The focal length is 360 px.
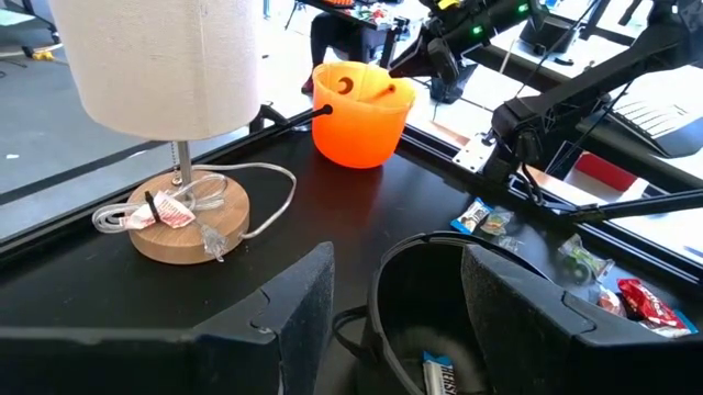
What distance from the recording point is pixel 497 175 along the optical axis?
636 millimetres

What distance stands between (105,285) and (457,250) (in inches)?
14.10

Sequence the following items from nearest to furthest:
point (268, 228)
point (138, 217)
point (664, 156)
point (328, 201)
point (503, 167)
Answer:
point (138, 217)
point (268, 228)
point (328, 201)
point (503, 167)
point (664, 156)

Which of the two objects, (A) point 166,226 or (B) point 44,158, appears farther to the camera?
(B) point 44,158

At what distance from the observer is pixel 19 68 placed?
2241 millimetres

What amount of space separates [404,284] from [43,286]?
35.9 centimetres

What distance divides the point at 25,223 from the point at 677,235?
2.045m

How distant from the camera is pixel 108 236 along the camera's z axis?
41.1cm

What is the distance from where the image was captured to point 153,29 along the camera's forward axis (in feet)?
0.781

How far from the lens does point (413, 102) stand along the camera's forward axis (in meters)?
0.572

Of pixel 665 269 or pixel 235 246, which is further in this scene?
pixel 665 269

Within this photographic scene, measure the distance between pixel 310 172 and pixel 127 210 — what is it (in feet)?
0.905

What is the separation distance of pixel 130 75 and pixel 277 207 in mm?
273

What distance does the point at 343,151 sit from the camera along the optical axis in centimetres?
58.2

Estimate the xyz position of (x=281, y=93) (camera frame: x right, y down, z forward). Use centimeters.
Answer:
(-55.9, -82.4, 273.0)

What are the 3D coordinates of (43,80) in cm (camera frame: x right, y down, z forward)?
(-193.4, -74.9, 218.9)

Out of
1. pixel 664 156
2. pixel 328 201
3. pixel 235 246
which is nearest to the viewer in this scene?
pixel 235 246

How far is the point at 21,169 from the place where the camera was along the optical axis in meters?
1.606

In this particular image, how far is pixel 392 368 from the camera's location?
22.1 cm

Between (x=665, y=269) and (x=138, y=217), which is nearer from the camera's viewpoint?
(x=138, y=217)

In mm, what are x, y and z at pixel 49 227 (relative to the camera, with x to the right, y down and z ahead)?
(-335, 29, 387)

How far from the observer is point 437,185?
0.630 metres

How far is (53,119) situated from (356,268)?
227.4 cm
